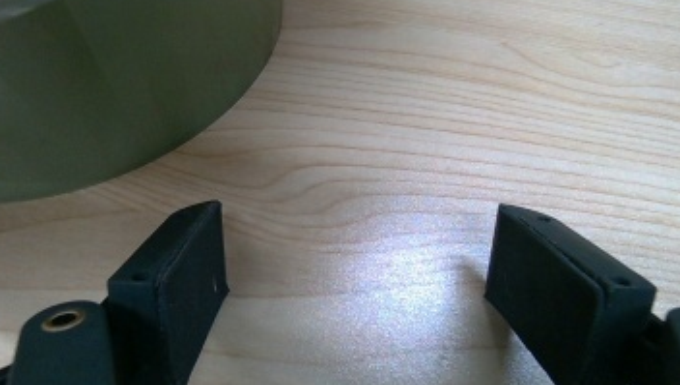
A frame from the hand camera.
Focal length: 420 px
What's the depth to the spot at pixel (538, 37)? (Unit: meters)
0.158 meters

depth of the spot at pixel (358, 242)
(Unit: meters)
0.112 meters

Determine whether the spot at pixel (329, 331) or the spot at pixel (159, 360) is closer to the camera.
the spot at pixel (159, 360)

